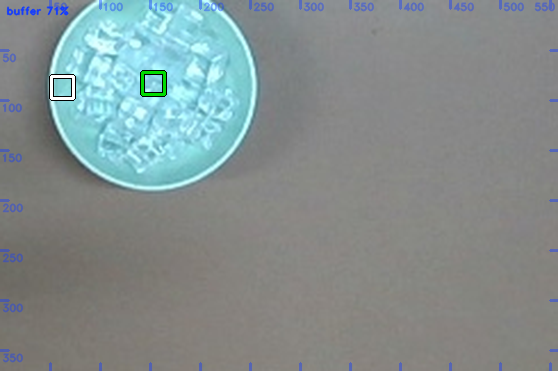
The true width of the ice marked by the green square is 10.9 centimeters.
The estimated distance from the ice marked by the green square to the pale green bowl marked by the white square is 6.1 centimeters.
